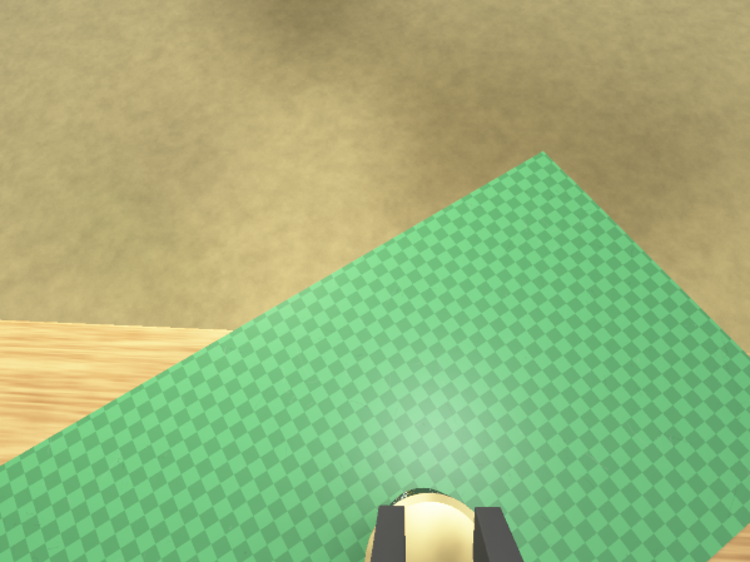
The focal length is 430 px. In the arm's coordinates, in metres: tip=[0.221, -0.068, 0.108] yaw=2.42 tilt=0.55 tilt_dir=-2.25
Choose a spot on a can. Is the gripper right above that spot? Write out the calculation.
Can: pixel (436, 547)
Going straight down, the gripper lands at: (428, 512)
Gap right in the image ≈ 0.004 m
Gap up in the image ≈ -0.015 m
Image right, in the arm's axes = (cos(yaw), sin(yaw)) = (cos(2.42), sin(2.42)) = (-0.751, 0.661)
Image up, in the arm's axes = (-sin(yaw), cos(yaw)) = (-0.661, -0.751)
Move = gap right × image right + gap up × image up = 0.004 × (-0.751, 0.661) + (-0.015) × (-0.661, -0.751) = (0.007, 0.014) m
Goal = tip + move = (0.221, -0.068) + (0.007, 0.014) = (0.228, -0.054) m
Distance to move = √(0.007² + 0.014²) = 0.016 m
Lined up (within 0.02 m)? 0.016 < 0.02, so yes
